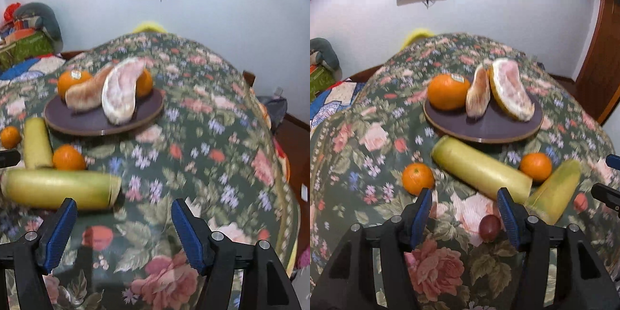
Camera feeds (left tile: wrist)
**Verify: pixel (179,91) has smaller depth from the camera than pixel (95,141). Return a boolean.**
false

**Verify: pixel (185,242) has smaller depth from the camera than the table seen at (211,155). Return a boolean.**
true

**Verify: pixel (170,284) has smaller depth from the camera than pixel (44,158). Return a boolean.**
true

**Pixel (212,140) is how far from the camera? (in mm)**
~248 millimeters

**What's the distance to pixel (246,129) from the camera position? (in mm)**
~280 millimeters

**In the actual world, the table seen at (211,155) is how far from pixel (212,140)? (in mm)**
~29 millimeters

